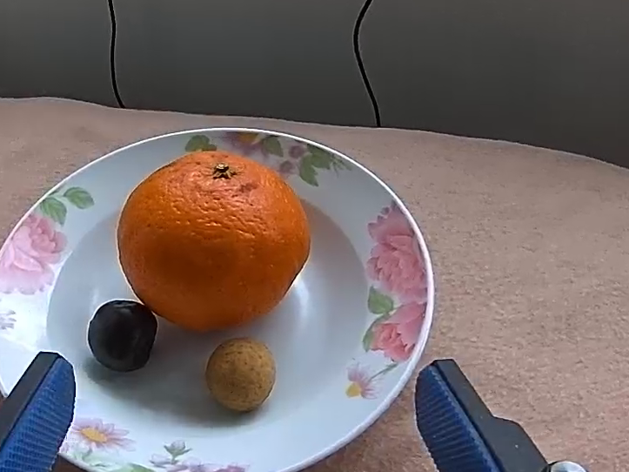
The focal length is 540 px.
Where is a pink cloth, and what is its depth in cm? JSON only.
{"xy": [586, 370], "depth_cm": 19.1}
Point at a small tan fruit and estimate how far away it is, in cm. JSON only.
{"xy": [240, 374], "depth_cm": 18.1}
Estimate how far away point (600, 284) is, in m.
0.221
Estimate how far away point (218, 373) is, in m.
0.183
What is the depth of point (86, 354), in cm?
20.7
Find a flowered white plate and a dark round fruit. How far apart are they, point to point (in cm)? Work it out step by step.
Flowered white plate: pixel (399, 252), depth ≈ 21.1 cm
Dark round fruit: pixel (123, 335), depth ≈ 19.7 cm
Difference in the image plane ≈ 11.3 cm
Depth difference = 21.1 - 19.7 = 1.4 cm
Distance = √(difference in the image plane² + depth difference²) = √(11.3² + 1.4²) = 11.4 cm
